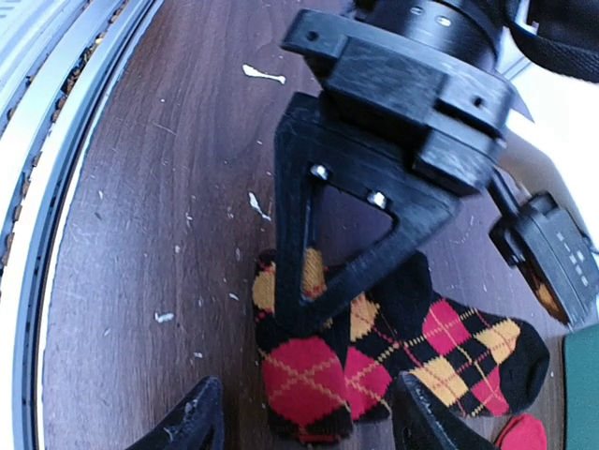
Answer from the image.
[request] For a robot that picked up the sock at (302, 367), which way would it carry it to reach the metal rail at (61, 144), left or right in the frame?
[reply] left
[request] Judging by the image, which way, down or up, should the sock at (302, 367) go to reach the metal rail at (61, 144)?
[reply] up
